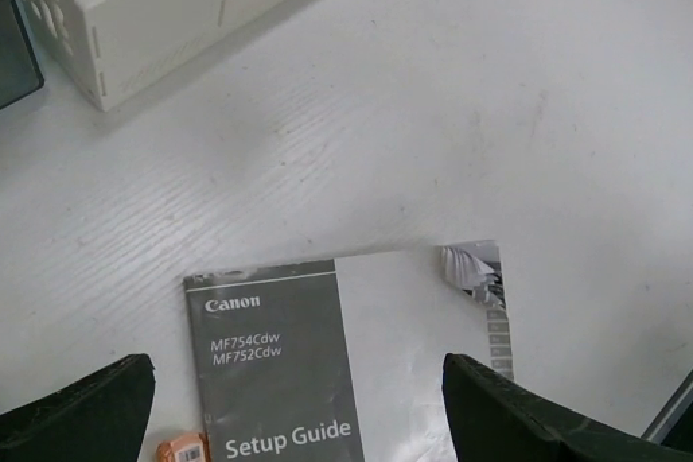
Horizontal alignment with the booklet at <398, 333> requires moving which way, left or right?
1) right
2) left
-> 1
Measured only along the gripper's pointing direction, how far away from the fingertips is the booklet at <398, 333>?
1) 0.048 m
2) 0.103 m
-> 2
